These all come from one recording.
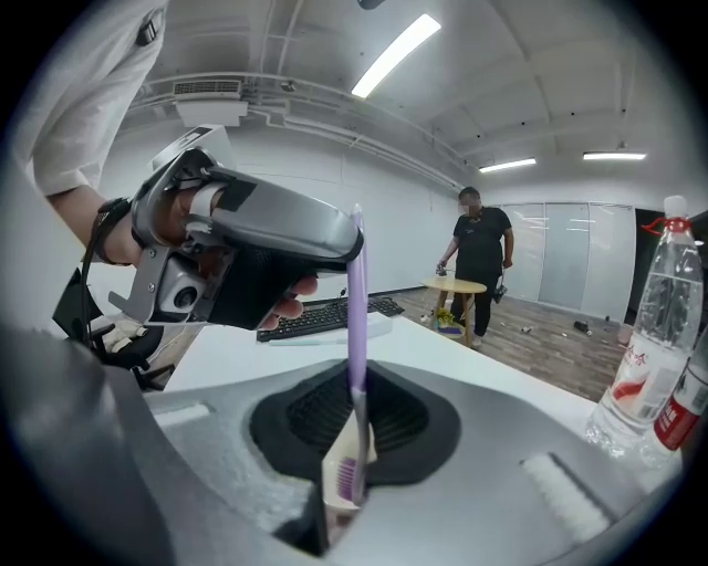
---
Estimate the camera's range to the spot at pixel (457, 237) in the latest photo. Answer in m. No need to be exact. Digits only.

1.5

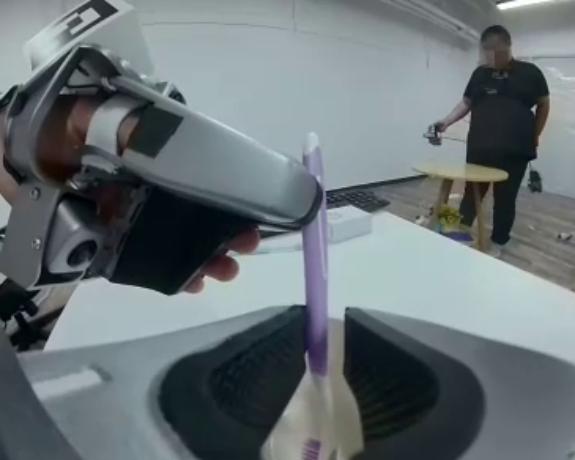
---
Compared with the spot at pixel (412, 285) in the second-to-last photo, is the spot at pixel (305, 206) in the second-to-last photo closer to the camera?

Yes.

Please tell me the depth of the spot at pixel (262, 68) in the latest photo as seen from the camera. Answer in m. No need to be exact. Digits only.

2.2

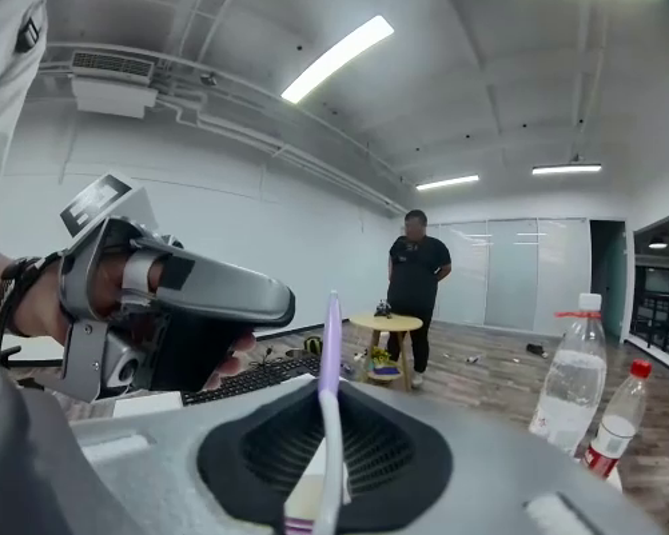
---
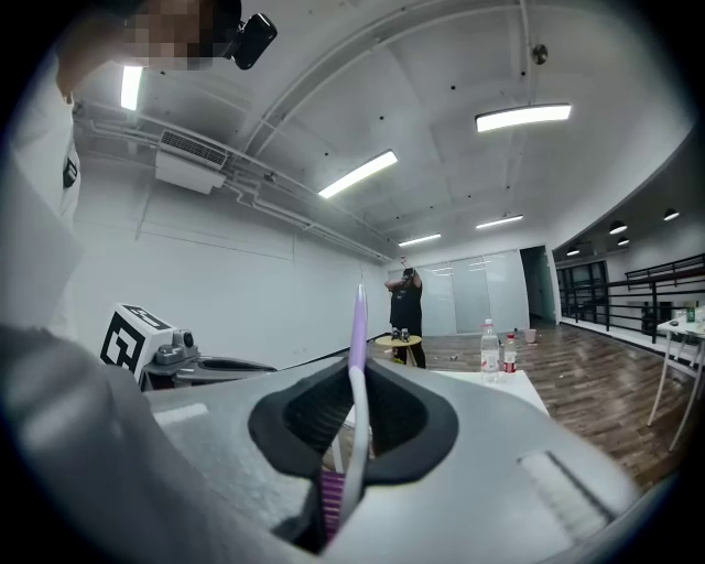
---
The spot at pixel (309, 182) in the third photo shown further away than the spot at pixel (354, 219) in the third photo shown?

No.

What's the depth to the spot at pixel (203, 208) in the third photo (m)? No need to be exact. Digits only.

2.2

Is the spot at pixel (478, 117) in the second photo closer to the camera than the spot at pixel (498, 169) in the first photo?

Yes.

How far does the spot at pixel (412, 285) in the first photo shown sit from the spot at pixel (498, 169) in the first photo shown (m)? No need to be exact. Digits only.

4.0

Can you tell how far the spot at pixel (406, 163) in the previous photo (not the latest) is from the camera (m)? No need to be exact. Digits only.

4.0

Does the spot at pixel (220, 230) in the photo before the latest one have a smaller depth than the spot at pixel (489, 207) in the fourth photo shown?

Yes.

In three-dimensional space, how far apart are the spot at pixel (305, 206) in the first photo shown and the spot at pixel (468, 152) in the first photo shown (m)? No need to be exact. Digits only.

4.8

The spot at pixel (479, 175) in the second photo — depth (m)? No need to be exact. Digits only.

0.9

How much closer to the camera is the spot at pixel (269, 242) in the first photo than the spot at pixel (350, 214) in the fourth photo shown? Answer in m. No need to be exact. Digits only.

3.0

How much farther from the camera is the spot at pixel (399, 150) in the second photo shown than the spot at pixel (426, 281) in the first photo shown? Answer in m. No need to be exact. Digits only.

1.8

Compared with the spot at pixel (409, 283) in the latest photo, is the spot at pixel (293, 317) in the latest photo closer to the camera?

No.

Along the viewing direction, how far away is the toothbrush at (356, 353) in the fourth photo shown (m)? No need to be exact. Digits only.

0.1

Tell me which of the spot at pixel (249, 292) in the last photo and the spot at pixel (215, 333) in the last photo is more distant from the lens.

spot at pixel (249, 292) in the last photo

